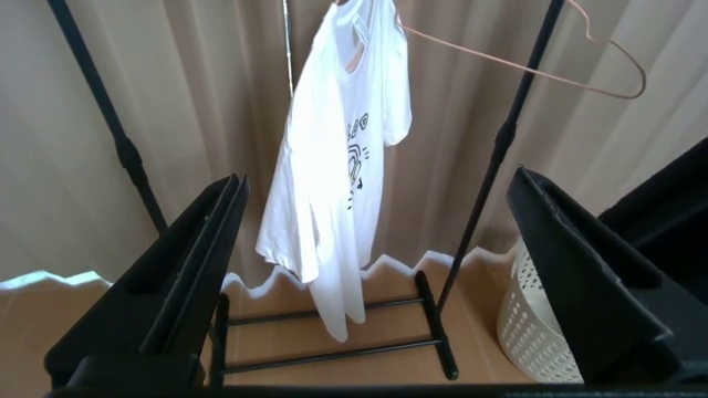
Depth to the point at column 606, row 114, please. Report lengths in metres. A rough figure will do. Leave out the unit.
1.06
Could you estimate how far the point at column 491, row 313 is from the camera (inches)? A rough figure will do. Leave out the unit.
52
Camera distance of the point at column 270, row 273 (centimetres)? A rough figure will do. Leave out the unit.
136
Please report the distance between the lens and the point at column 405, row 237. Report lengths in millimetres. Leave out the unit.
1342
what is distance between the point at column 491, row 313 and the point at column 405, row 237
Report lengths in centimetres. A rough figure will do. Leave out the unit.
42
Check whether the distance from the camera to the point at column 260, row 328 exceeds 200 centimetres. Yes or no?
no
